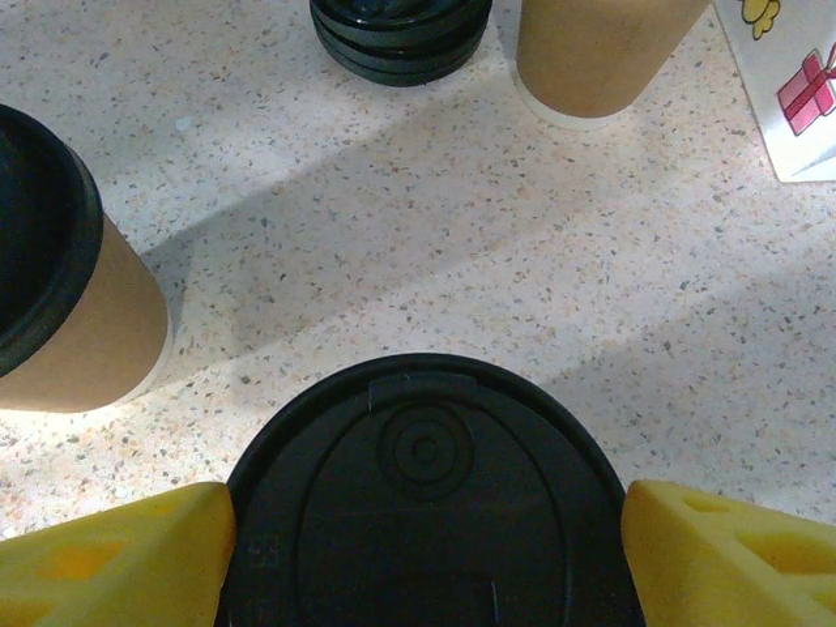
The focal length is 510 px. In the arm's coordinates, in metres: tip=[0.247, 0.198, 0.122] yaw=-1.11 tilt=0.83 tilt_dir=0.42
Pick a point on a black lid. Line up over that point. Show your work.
Black lid: at (425, 490)
Where the gripper would land: (427, 508)
Gap right in the image ≈ 0.000 m
Gap up in the image ≈ 0.002 m
Image right, in the arm's axes = (cos(yaw), sin(yaw)) = (cos(-1.11), sin(-1.11)) = (0.445, -0.896)
Image up, in the arm's axes = (-sin(yaw), cos(yaw)) = (0.896, 0.445)
Move = gap right * image right + gap up * image up = 0.000 * (0.445, -0.896) + 0.002 * (0.896, 0.445) = (0.002, 0.001) m
Goal = tip + move = (0.247, 0.198) + (0.002, 0.001) = (0.249, 0.199) m
Distance to move = sqrt(0.002^2 + 0.001^2) = 0.002 m
Lined up before the move (within 0.02 m)? 0.002 < 0.02, so yes
